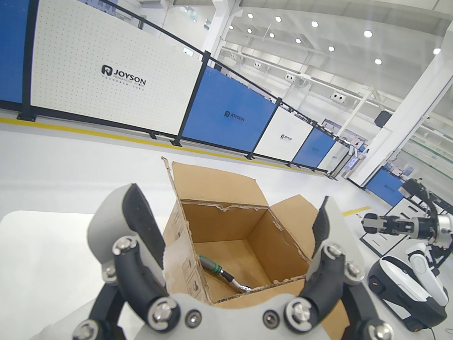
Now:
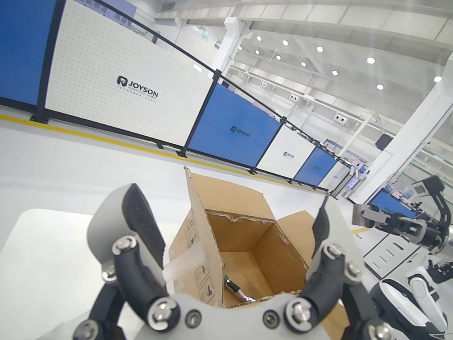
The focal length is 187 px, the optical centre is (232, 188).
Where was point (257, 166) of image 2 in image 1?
[255, 150]
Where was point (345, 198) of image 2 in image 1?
[345, 178]
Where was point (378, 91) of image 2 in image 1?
[376, 66]
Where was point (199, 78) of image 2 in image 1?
[189, 62]
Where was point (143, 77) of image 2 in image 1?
[129, 65]
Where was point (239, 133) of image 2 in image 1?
[234, 118]
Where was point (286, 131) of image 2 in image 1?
[283, 113]
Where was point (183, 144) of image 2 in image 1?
[176, 132]
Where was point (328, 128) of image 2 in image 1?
[326, 108]
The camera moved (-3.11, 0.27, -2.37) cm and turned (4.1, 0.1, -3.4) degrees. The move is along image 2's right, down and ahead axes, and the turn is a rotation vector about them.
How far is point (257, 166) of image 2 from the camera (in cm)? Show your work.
Same point in image 1: (255, 150)
Lens distortion: small
Without the rotation = (255, 150) rotated by (-4.1, -0.1, 3.4) degrees = (256, 165)
Disparity in x = 256 − 257 = -1 px, too small to triangulate
Estimated depth ≈ 351.3 cm
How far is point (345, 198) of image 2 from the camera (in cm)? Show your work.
Same point in image 1: (345, 178)
Lens distortion: small
Without the rotation = (345, 178) rotated by (-4.1, -0.1, 3.4) degrees = (345, 198)
Disparity in x = 345 − 345 = 0 px, too small to triangulate
Estimated depth ≈ 635.9 cm
